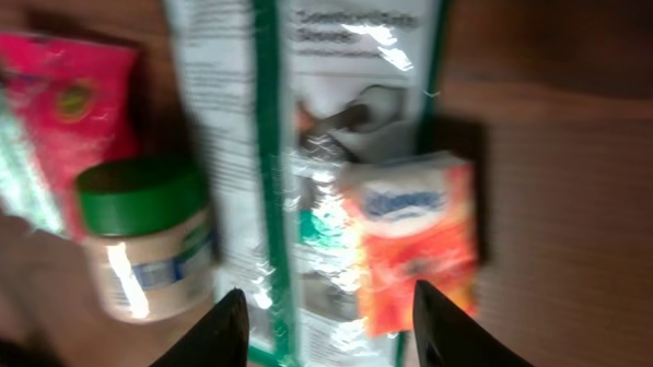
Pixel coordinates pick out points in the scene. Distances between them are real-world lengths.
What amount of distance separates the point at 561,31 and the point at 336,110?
8.7cm

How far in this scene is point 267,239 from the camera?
0.664ft

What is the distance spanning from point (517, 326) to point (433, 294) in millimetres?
124

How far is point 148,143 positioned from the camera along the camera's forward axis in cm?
23.2

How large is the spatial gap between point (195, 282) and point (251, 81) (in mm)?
120

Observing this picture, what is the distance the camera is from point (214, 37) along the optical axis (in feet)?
0.555

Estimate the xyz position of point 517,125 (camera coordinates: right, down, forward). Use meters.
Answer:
(0.077, -0.023, 0.143)

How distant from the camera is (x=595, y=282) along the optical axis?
0.153 meters

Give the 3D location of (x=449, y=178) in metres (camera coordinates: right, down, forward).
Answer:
(0.048, -0.002, 0.139)

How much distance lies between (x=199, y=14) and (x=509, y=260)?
0.188 meters

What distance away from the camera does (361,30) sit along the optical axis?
0.458 ft

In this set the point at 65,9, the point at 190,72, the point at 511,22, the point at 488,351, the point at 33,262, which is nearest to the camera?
the point at 488,351

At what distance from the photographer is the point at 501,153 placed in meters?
0.149

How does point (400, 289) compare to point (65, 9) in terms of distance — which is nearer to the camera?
point (400, 289)

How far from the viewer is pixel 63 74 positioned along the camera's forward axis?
213mm

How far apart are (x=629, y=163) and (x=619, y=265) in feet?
0.148

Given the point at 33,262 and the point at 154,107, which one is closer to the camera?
the point at 154,107

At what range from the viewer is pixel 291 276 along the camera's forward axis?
0.204 metres

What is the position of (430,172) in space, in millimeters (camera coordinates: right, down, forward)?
(40, -4, 138)

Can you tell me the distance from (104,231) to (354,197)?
130 millimetres

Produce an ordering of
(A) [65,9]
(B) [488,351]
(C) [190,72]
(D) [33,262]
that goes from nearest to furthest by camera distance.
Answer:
(B) [488,351]
(C) [190,72]
(A) [65,9]
(D) [33,262]

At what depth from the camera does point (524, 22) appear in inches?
5.08

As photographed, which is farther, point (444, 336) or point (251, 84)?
point (251, 84)
